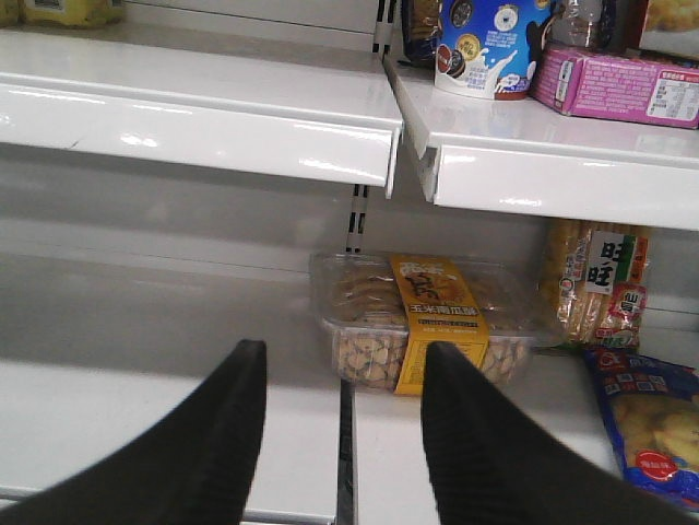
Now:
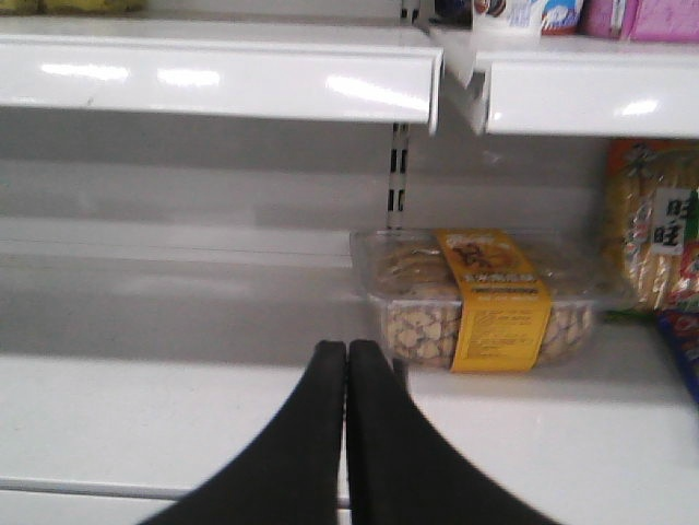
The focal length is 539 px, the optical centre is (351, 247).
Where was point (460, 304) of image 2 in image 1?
[406, 334]
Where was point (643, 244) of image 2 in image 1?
[578, 282]
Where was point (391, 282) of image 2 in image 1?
[345, 308]
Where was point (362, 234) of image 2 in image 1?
[321, 256]
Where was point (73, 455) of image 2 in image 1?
[25, 461]
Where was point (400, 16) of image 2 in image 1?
[372, 51]
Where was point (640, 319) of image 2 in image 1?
[570, 352]
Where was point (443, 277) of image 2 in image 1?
[394, 305]
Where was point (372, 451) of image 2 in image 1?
on the gripper
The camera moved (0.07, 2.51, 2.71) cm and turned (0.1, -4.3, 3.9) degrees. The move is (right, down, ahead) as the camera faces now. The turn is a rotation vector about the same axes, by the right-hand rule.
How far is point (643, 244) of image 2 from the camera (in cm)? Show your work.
Same point in image 1: (578, 282)
Lens distortion: small
With the camera's turn undone = (578, 282) rotated by (-0.1, 4.3, -3.9) degrees = (629, 267)
Parallax in y = 267 - 244 = 23 px
Pixels from centre = 267 - 247 = 20 px
Depth = (focal length * move down - pixels from centre * move ahead) / parallax = (539 * 2.51 - 20 * 2.71) / 23 = (1352.89 - 54.2) / 23 = 1298.69 / 23 = 56.5 cm
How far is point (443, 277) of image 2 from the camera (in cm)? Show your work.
Same point in image 1: (394, 305)
Lens distortion: small
With the camera's turn undone = (394, 305) rotated by (-0.1, 4.3, -3.9) degrees = (439, 302)
Parallax in y = 302 - 277 = 25 px
Pixels from centre = 302 - 247 = 55 px
Depth = (focal length * move down - pixels from centre * move ahead) / parallax = (539 * 2.51 - 55 * 2.71) / 25 = (1352.89 - 149.05) / 25 = 1203.84 / 25 = 48.2 cm
